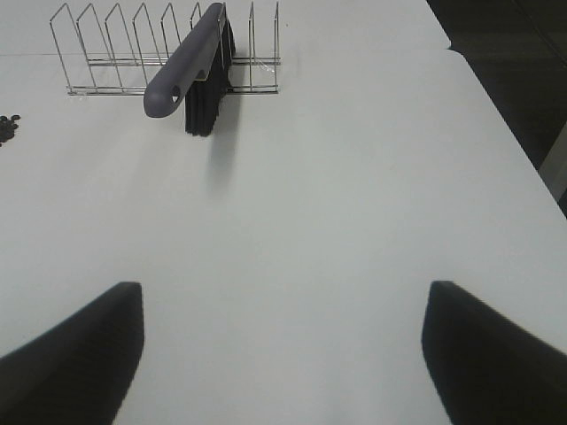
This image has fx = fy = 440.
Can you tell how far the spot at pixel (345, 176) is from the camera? about 51.7 cm
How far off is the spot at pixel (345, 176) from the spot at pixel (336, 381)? about 23.9 cm
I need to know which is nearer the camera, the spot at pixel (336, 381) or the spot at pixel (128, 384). the spot at pixel (128, 384)
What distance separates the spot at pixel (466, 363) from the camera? about 9.9 cm
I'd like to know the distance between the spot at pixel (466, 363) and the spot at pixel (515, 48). about 282.4 cm
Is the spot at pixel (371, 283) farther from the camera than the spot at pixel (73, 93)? no
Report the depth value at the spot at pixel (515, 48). about 248.3 cm
